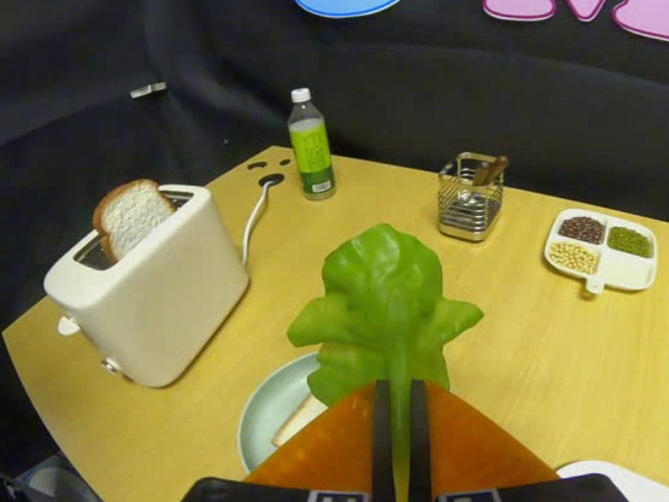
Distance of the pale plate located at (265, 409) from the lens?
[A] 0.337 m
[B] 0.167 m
A

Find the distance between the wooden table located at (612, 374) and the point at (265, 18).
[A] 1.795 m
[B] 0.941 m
B

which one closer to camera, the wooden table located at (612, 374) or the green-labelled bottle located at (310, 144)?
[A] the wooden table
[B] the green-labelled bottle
A

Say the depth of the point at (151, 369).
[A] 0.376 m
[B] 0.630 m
A

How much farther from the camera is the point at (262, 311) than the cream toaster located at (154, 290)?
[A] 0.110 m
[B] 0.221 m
A

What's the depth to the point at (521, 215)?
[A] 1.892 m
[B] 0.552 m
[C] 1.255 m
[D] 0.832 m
B

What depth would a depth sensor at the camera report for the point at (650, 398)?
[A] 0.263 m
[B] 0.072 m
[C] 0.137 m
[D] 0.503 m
A

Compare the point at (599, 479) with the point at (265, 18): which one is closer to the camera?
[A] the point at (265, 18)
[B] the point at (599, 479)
B

